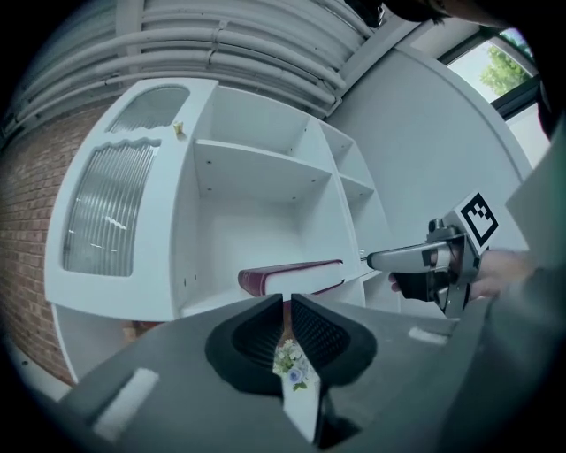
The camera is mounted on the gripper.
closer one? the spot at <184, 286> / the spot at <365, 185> spot at <184, 286>
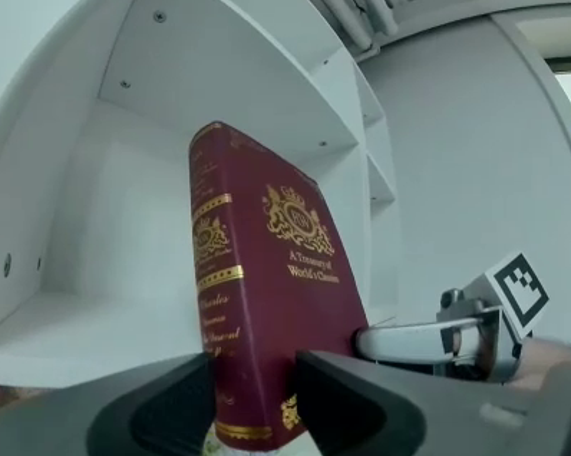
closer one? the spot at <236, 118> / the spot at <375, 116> spot at <236, 118>
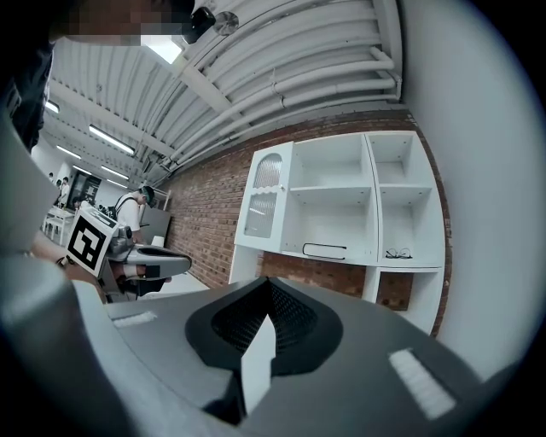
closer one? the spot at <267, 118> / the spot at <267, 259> spot at <267, 259>
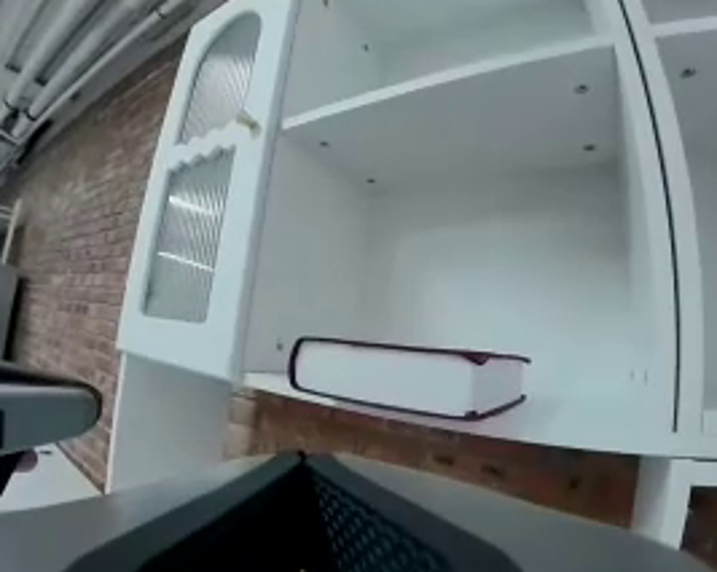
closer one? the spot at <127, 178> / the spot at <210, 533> spot at <210, 533>
